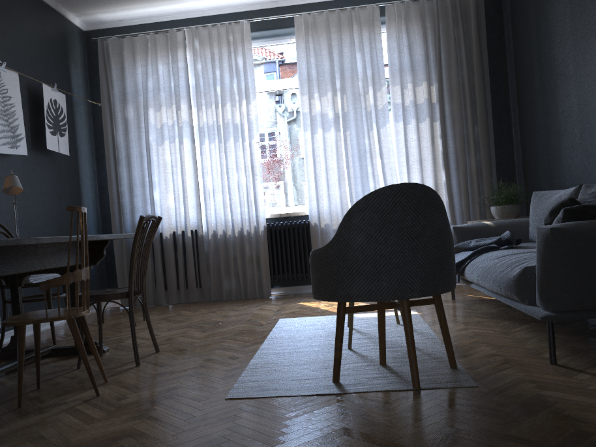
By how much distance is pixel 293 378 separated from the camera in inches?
101

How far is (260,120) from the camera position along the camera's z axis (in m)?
6.19

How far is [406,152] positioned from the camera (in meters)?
5.64

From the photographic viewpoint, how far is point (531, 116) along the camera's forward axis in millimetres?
5214

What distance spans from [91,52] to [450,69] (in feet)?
12.2

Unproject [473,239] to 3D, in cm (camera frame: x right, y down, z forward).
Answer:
(134, 12, 446)

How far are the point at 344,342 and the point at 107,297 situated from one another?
52.6 inches

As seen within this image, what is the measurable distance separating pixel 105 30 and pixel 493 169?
423 cm

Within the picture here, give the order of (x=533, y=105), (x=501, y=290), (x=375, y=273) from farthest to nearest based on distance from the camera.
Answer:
(x=533, y=105) > (x=501, y=290) > (x=375, y=273)

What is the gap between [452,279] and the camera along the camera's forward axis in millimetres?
2425

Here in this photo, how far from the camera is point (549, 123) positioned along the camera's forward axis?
4786 millimetres

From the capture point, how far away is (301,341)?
134 inches

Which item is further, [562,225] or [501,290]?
[501,290]

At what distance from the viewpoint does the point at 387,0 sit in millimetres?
5868

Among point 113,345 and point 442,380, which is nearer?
point 442,380

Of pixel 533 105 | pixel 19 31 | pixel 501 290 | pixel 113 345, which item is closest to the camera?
pixel 501 290

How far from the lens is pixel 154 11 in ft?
19.4

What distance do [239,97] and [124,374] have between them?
352 centimetres

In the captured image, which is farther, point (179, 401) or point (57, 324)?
point (57, 324)

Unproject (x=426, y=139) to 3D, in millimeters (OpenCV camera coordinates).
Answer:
(1244, -809, 5640)

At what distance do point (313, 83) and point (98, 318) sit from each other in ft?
11.0

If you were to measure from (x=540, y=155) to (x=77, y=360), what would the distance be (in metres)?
4.03

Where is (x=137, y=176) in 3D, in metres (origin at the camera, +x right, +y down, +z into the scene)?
(-1.65, -0.49, 5.92)
